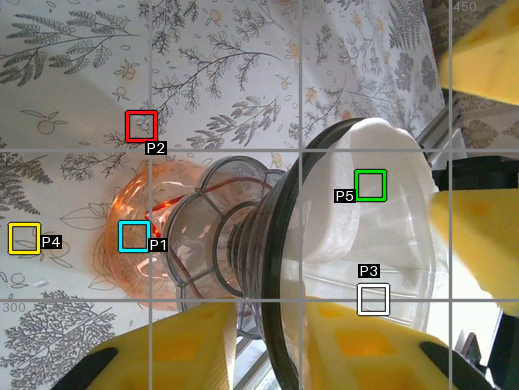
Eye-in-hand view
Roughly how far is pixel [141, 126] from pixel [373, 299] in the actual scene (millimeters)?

That's roughly 183 millimetres.

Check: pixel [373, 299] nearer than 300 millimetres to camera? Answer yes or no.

yes

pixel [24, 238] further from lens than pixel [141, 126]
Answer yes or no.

no

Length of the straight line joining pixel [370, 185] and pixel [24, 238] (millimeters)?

Best guess: 188 millimetres.

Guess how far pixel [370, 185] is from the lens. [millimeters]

It's about 137 millimetres away.

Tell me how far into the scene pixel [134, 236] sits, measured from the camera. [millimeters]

Approximately 217 millimetres.

